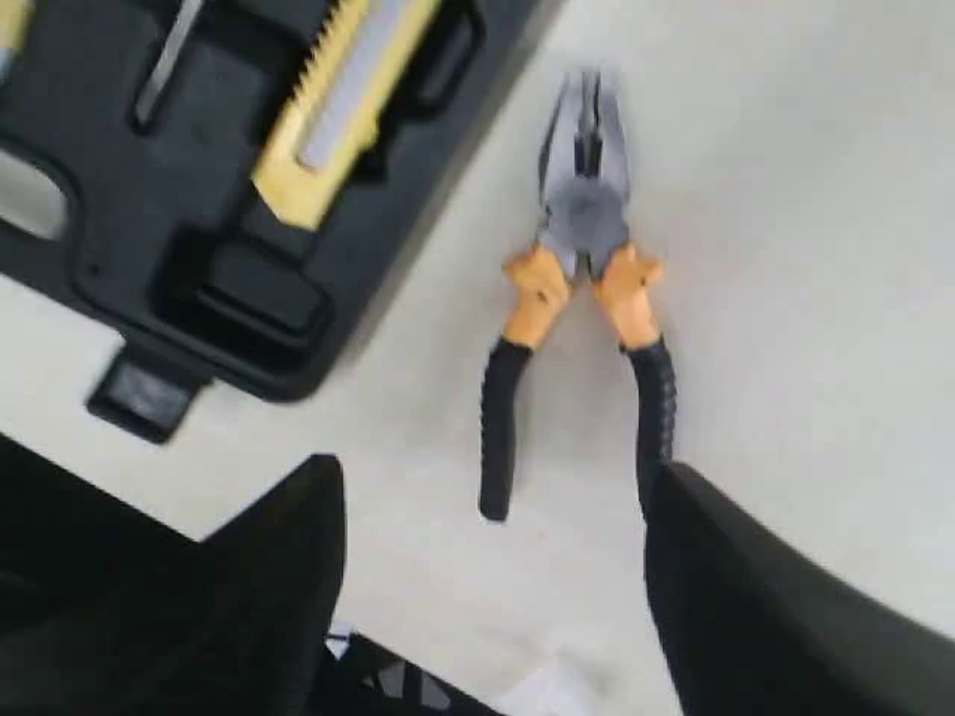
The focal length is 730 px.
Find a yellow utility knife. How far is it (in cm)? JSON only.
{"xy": [369, 38], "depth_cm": 19.7}
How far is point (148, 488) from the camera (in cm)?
28.0
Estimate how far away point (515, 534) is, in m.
0.274
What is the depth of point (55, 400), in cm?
26.9
